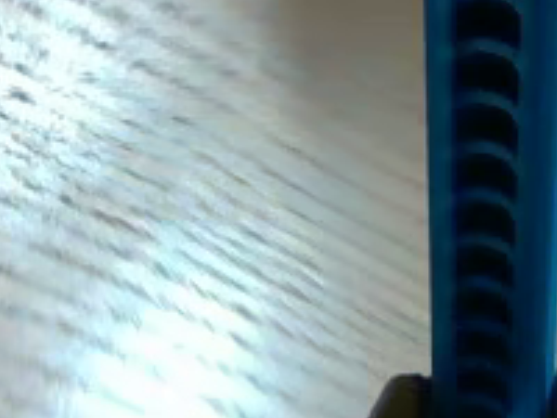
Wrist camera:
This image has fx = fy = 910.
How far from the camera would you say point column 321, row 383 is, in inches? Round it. 6 in
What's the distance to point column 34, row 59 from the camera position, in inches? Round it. 5 in
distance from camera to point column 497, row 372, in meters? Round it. 0.08 m
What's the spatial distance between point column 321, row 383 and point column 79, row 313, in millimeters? 38 mm
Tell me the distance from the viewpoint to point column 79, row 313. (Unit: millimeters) 145 mm
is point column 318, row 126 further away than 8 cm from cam Yes
